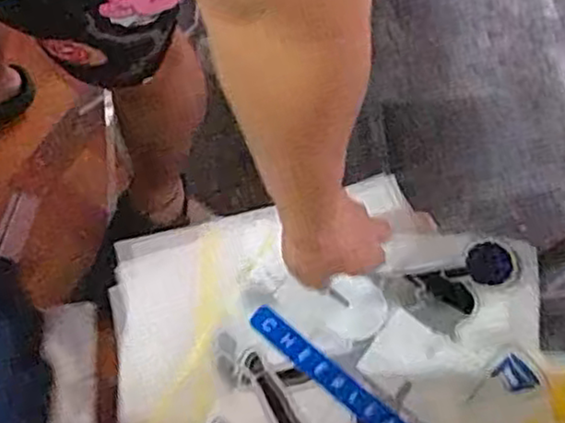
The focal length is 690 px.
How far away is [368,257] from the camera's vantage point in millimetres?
614

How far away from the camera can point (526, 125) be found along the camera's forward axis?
54.68 inches

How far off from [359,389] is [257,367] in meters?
0.104

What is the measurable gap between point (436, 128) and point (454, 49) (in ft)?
0.598

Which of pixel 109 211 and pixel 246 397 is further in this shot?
pixel 109 211

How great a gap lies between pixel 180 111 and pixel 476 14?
0.848 m

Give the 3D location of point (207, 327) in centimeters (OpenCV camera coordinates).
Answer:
(-7.6, 11.6, 68.4)

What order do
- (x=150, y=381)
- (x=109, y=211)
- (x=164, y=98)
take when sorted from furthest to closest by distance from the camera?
(x=109, y=211) > (x=164, y=98) > (x=150, y=381)

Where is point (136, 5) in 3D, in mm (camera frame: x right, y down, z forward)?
(-122, -172, 562)

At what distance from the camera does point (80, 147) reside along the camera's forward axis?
1226 mm

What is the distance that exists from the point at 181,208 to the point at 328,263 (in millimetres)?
635

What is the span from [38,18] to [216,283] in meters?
0.307

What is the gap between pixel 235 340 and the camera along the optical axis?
689mm

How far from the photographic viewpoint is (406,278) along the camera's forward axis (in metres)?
0.736

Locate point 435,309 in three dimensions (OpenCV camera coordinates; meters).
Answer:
(0.154, 0.100, 0.727)

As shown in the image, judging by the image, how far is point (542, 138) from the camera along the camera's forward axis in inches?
54.19

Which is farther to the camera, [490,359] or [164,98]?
[164,98]

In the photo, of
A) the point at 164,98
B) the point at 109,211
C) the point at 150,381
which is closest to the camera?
the point at 150,381

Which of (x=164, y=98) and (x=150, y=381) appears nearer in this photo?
(x=150, y=381)

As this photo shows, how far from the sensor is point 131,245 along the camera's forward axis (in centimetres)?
67.7

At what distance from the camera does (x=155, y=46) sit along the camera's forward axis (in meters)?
0.657

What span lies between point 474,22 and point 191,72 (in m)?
0.824

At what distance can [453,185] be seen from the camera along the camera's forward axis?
54.00 inches
